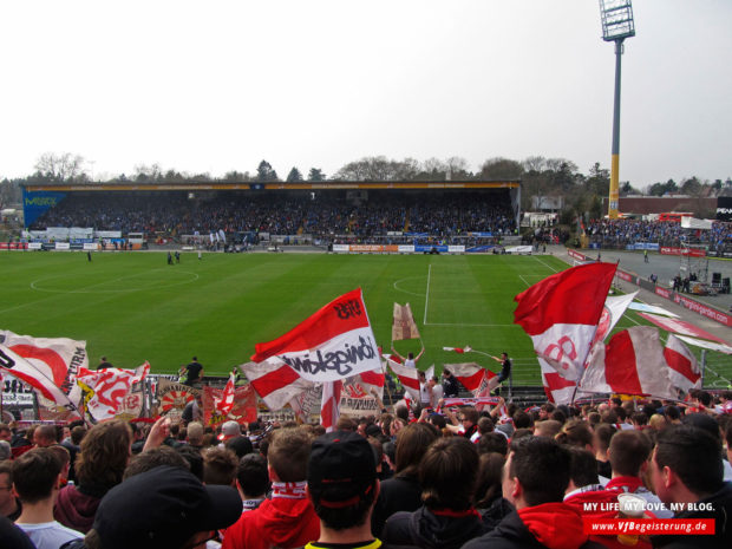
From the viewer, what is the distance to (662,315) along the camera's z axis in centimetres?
1702

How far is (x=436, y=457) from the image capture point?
3.24m

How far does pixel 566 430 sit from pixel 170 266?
45.9 m

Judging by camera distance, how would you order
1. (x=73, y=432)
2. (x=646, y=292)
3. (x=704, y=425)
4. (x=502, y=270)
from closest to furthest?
(x=704, y=425) → (x=73, y=432) → (x=646, y=292) → (x=502, y=270)

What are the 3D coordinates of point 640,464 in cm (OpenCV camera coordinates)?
(225, 156, 439)

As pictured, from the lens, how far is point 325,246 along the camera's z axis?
210ft

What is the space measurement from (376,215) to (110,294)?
149ft

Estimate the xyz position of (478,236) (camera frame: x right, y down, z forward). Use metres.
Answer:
(13.51, -4.53, 64.19)

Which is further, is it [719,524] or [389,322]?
[389,322]

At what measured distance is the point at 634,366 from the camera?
11062 mm

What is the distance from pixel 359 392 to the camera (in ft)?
37.6

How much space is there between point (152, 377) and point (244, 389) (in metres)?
4.35

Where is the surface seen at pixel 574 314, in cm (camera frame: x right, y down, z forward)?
(423, 82, 1088)

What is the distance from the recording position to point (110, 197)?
79.8 metres

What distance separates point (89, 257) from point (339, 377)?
4738cm

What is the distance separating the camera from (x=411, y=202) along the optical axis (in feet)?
249

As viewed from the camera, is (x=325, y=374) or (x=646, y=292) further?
(x=646, y=292)

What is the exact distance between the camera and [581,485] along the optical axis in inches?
161

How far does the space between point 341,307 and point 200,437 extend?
4.30 metres

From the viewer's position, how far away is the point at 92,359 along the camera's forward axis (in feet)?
66.9

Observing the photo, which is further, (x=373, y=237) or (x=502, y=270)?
(x=373, y=237)

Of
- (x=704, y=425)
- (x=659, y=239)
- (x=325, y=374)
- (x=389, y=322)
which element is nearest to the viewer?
(x=704, y=425)

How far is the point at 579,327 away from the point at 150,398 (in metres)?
10.6
